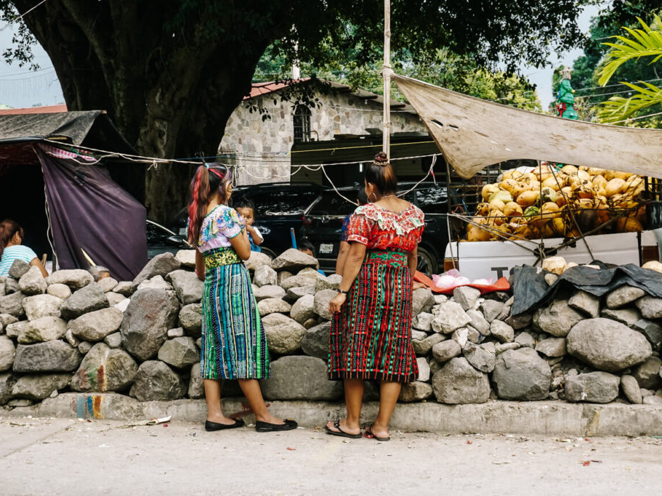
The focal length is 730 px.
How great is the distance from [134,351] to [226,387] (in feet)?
2.31

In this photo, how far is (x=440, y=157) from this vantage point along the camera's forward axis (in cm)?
1589

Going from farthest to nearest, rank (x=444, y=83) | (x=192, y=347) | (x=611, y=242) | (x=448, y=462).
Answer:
1. (x=444, y=83)
2. (x=611, y=242)
3. (x=192, y=347)
4. (x=448, y=462)

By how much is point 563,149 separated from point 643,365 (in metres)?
1.68

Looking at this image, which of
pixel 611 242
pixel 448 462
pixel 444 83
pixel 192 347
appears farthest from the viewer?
pixel 444 83

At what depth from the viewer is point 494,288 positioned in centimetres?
531

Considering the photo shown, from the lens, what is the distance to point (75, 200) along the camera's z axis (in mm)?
7609

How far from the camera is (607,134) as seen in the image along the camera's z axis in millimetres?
5162

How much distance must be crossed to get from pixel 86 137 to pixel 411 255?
508cm

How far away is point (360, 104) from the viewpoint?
2444 cm

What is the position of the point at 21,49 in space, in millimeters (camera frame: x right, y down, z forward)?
(-6377, -4103, 15265)

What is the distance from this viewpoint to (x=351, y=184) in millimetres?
17009

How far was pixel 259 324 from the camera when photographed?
4808 millimetres

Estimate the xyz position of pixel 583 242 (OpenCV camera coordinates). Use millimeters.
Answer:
(2260, -46, 6531)

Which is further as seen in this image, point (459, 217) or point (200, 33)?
point (200, 33)

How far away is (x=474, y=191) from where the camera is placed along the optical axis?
350 inches

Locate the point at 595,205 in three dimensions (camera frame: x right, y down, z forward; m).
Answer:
(2.41, -0.38, 6.63)

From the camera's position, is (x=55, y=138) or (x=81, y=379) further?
(x=55, y=138)

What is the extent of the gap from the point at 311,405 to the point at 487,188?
3.24 m

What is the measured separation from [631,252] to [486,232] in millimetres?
1294

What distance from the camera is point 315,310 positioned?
16.7 feet

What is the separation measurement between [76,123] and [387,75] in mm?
3990
